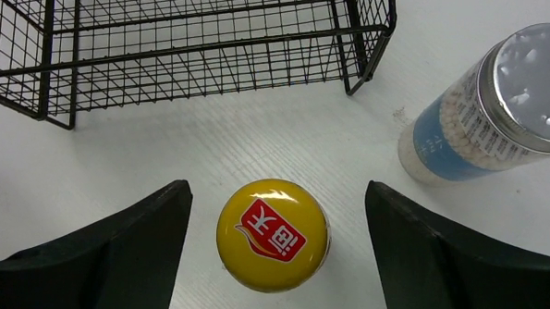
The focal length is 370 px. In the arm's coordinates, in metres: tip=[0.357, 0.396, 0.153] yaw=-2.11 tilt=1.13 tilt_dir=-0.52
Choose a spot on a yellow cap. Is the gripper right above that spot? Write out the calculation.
Yellow cap: pixel (273, 234)
Going straight down, the gripper lands at: (276, 188)
Gap right in the picture ~ 0.001 m
Gap up in the picture ~ -0.019 m
Picture right, in the arm's axes = (cos(yaw), sin(yaw)) = (cos(-2.11), sin(-2.11)) = (-0.513, -0.858)
Picture up, in the arm's axes = (-sin(yaw), cos(yaw)) = (0.858, -0.513)
Move = gap right * picture right + gap up * picture up = 0.001 * (-0.513, -0.858) + (-0.019) * (0.858, -0.513) = (-0.017, 0.009) m
Goal = tip + move = (0.357, 0.396) + (-0.017, 0.009) = (0.340, 0.405) m
Length of the move = sqrt((-0.017)**2 + 0.009**2) = 0.019 m
Lined up (within 0.02 m)? 0.019 < 0.02, so yes
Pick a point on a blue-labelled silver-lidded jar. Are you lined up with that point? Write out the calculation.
Blue-labelled silver-lidded jar: pixel (502, 111)
Going straight down, the gripper lands at: (276, 188)
Gap right in the picture ~ 0.097 m
Gap up in the picture ~ 0.032 m
Picture right, in the arm's axes = (cos(yaw), sin(yaw)) = (cos(-2.11), sin(-2.11)) = (-0.513, -0.858)
Picture up, in the arm's axes = (-sin(yaw), cos(yaw)) = (0.858, -0.513)
Move = gap right * picture right + gap up * picture up = 0.097 * (-0.513, -0.858) + 0.032 * (0.858, -0.513) = (-0.022, -0.100) m
Goal = tip + move = (0.357, 0.396) + (-0.022, -0.100) = (0.335, 0.296) m
Length of the move = sqrt((-0.022)**2 + (-0.100)**2) = 0.102 m
Lined up (within 0.02 m)? 0.102 >= 0.02, so no
